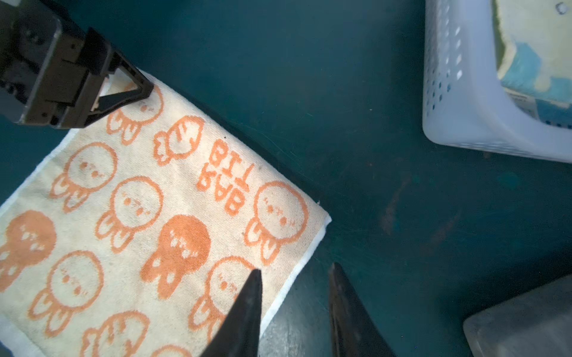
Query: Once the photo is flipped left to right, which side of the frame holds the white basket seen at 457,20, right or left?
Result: left
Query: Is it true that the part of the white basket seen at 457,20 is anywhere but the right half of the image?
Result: no
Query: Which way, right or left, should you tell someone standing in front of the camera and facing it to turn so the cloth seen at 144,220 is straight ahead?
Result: right
